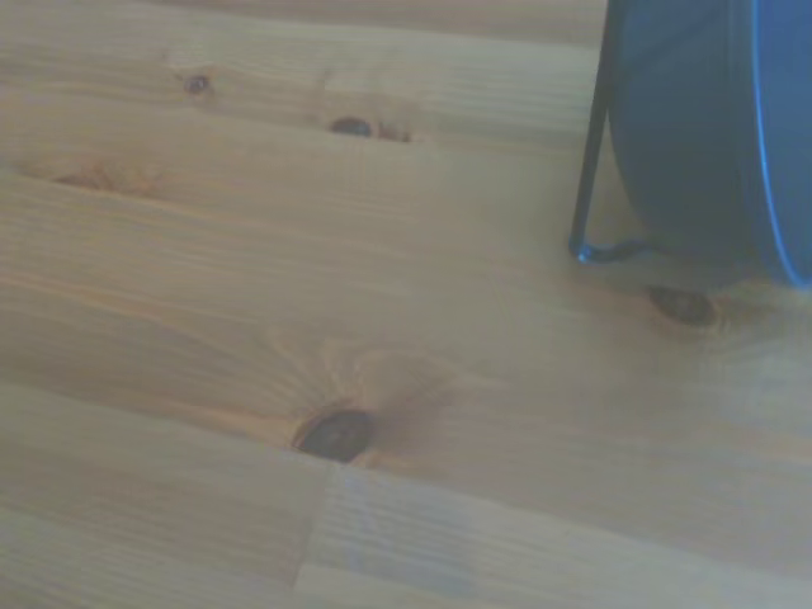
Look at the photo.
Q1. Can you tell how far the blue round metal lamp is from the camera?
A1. Relative to the camera, the blue round metal lamp sits at a depth of 213 millimetres.

